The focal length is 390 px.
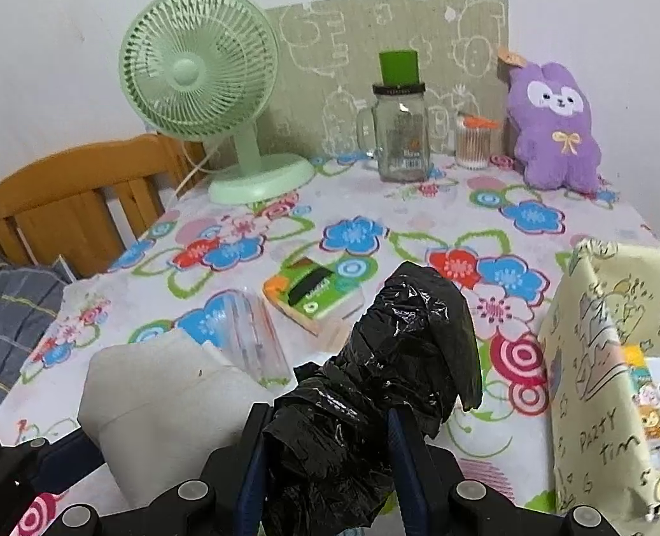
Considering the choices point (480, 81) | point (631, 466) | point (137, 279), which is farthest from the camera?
point (480, 81)

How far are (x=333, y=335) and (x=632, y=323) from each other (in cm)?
22.6

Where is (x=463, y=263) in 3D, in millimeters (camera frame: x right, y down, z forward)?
(128, -6, 363)

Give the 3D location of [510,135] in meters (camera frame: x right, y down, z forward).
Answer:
(0.304, -0.235, 0.595)

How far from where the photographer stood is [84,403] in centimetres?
12.4

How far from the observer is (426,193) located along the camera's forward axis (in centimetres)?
50.5

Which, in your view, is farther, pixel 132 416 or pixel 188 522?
pixel 132 416

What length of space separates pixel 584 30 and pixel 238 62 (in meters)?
0.544

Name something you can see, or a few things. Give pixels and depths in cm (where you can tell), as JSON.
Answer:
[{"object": "clear plastic sleeve", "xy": [251, 332]}, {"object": "yellow cartoon-print paper box", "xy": [588, 391], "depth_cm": 14.6}, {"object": "crumpled black plastic bag", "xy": [372, 391], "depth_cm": 11.3}]

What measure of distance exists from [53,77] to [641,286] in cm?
103.8

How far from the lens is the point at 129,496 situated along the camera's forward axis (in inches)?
4.27

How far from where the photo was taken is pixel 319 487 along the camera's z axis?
9.7 centimetres

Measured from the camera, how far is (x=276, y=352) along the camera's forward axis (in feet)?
0.980

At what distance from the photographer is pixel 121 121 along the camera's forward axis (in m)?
0.698

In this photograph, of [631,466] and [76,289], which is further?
[76,289]

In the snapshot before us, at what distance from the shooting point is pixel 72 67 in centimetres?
63.2

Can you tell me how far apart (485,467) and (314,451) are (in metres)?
0.149

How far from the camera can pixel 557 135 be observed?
459 millimetres
